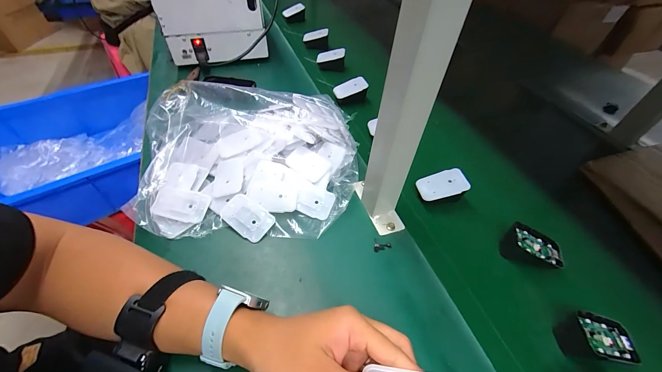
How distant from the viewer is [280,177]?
41.1 cm

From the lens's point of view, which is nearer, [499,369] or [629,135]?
[499,369]

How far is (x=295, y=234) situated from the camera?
1.246 ft

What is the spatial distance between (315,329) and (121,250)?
0.22 m

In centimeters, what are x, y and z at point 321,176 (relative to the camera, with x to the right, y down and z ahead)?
(-1.4, -1.4, 42.4)

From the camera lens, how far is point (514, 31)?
36.06 inches

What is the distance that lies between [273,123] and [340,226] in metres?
0.21

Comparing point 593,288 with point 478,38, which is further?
point 478,38

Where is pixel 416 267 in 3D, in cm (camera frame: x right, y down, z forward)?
(10.8, 10.3, 35.6)

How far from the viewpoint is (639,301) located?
1.074 ft

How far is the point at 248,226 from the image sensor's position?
0.38 meters

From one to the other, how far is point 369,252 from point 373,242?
0.02 meters

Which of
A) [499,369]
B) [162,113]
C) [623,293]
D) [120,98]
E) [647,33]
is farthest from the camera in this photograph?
[647,33]

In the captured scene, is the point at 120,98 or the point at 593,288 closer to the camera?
the point at 593,288

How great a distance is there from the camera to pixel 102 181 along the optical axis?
618mm

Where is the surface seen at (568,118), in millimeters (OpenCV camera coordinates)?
(511, -146, 608)

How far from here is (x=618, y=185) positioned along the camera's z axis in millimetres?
448

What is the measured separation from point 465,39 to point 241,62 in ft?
2.23

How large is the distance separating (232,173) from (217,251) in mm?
124

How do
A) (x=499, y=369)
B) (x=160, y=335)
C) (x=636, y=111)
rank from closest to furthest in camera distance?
1. (x=160, y=335)
2. (x=499, y=369)
3. (x=636, y=111)

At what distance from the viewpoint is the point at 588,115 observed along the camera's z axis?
59.7 centimetres

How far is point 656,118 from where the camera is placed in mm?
517

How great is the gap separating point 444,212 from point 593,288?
192 mm
